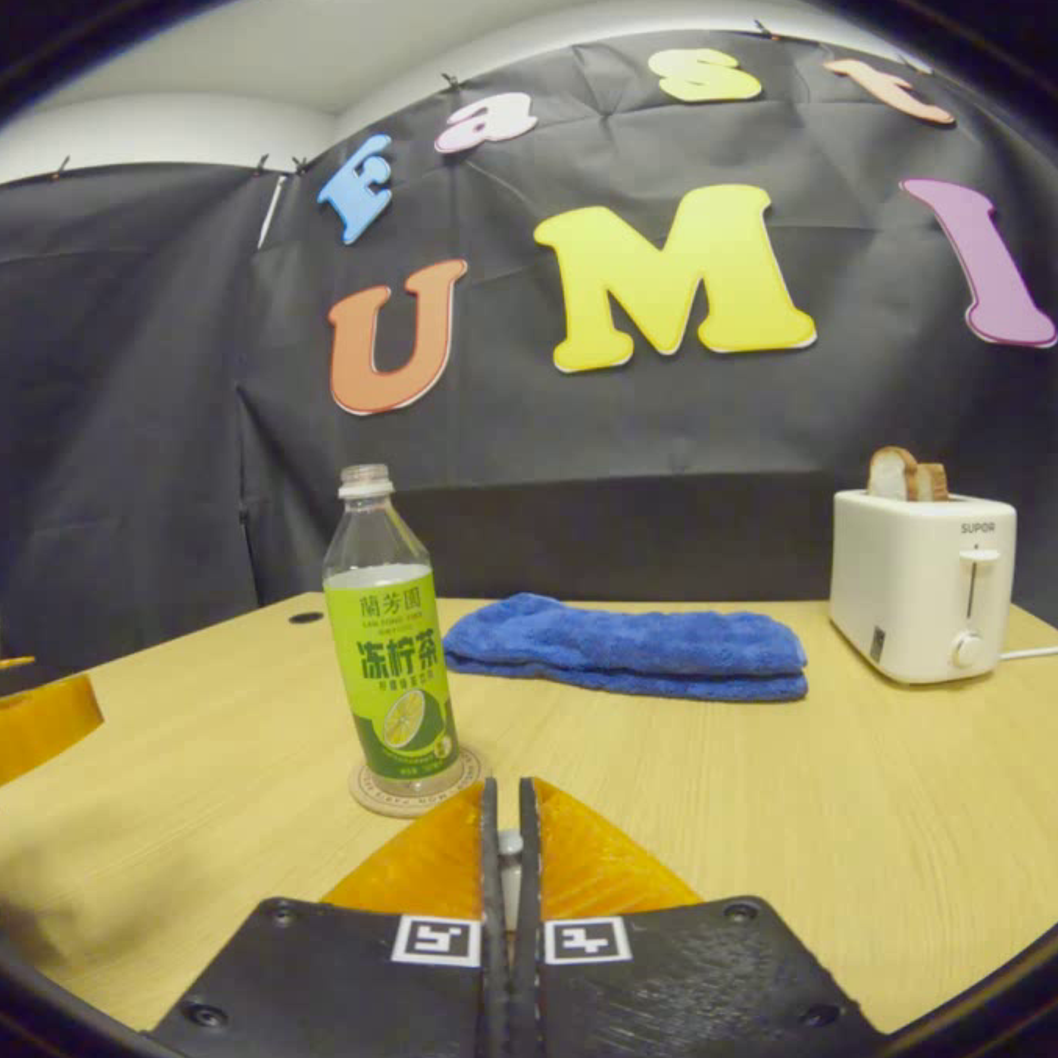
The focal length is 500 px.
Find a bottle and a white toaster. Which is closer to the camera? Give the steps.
Bottle: at (380, 610), depth: about 24.3 cm
White toaster: at (922, 558), depth: about 29.2 cm
Compare the depths: 24.3 < 29.2
Closer: bottle
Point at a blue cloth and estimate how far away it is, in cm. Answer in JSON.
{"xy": [721, 657], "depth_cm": 37.6}
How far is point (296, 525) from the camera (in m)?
0.985
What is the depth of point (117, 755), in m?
0.300
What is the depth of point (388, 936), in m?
0.061
